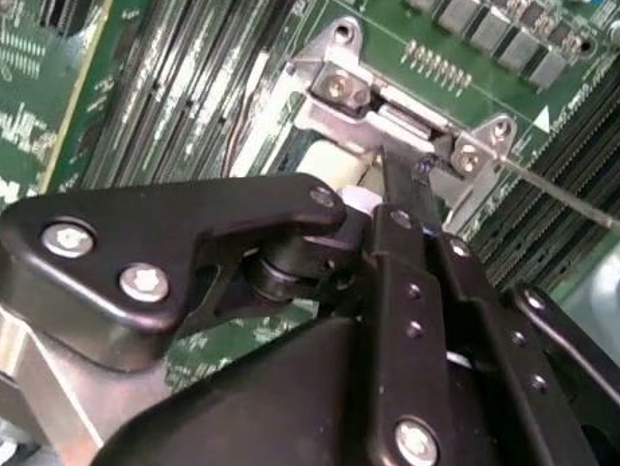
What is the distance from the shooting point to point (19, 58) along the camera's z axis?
0.15m

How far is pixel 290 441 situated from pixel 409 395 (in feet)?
0.05

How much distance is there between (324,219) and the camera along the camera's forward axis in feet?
0.35

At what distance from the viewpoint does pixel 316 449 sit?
6.4 cm

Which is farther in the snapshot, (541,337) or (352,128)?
(352,128)

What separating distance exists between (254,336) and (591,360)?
0.429ft

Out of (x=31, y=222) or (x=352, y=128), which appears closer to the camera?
(x=31, y=222)

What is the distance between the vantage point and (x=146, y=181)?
171 millimetres

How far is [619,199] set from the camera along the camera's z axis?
0.17 metres

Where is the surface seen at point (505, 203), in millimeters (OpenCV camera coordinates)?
(64, -10, 170)

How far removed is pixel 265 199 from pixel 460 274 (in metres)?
0.04

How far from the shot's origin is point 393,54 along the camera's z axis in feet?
0.48

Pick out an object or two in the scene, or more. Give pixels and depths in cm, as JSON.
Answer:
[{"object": "lever", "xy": [595, 214], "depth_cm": 16.8}]

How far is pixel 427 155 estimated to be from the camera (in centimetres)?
15.8

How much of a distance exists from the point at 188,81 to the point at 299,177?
5.7 centimetres

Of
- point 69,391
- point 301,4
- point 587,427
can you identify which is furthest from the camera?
point 301,4

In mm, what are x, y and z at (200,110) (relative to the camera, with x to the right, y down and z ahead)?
(-32, -36, 158)

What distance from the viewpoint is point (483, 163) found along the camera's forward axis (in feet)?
0.52
